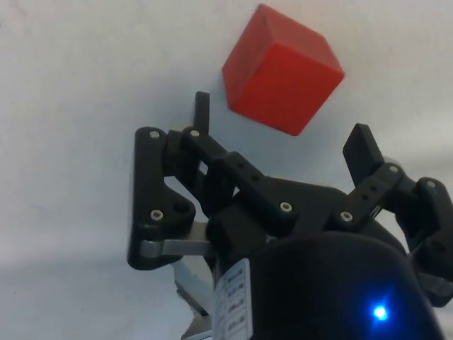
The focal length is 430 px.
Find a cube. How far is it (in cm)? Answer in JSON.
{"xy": [282, 70], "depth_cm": 23.5}
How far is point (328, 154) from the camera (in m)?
0.35
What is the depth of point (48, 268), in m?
0.41
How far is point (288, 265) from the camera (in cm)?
11.5
